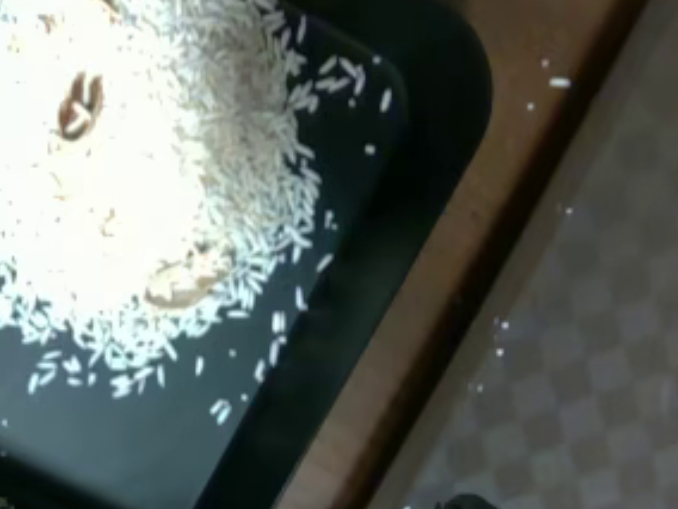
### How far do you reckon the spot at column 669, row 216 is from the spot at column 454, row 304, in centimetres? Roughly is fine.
7 centimetres

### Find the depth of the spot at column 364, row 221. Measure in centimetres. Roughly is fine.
23 centimetres

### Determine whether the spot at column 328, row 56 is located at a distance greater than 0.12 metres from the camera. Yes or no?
Yes

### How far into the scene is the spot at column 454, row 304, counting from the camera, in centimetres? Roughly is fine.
24 centimetres

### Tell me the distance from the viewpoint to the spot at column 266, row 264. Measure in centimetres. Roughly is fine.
23 centimetres

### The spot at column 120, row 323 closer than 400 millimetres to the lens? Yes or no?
Yes

